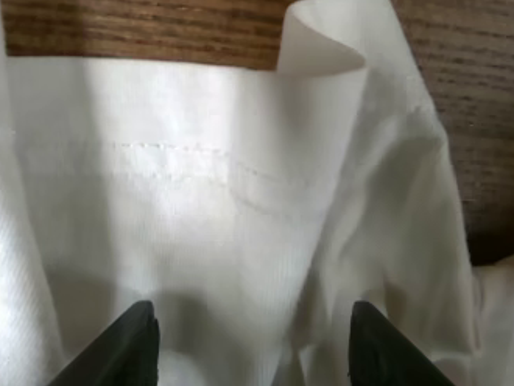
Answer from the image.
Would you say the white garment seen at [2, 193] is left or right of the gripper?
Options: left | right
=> left
